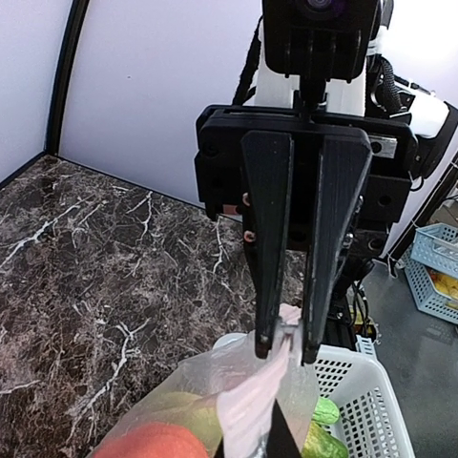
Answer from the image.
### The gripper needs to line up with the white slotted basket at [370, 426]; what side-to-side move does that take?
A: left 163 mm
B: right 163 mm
B

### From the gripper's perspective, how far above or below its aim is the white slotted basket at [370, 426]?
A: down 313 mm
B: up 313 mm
A

